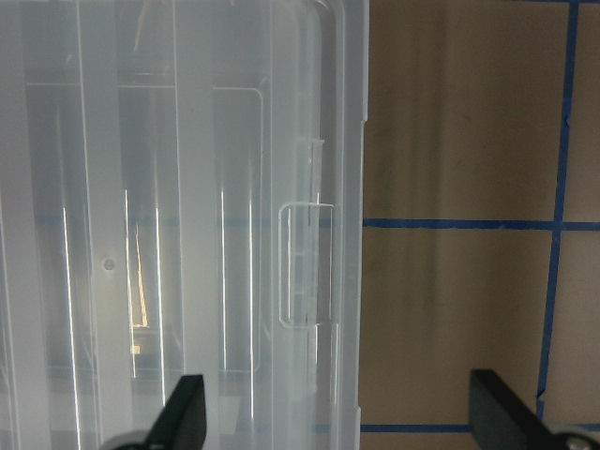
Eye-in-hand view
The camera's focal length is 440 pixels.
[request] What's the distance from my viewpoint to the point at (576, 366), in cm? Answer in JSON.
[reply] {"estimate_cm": 49.9}
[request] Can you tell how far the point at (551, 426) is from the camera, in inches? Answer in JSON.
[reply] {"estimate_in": 20.0}
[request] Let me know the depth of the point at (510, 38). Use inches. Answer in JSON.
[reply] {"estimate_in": 17.8}
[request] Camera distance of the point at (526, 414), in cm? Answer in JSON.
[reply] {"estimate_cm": 11.5}
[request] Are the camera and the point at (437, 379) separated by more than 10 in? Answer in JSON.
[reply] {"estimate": true}
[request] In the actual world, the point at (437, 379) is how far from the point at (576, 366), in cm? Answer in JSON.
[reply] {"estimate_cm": 16.1}
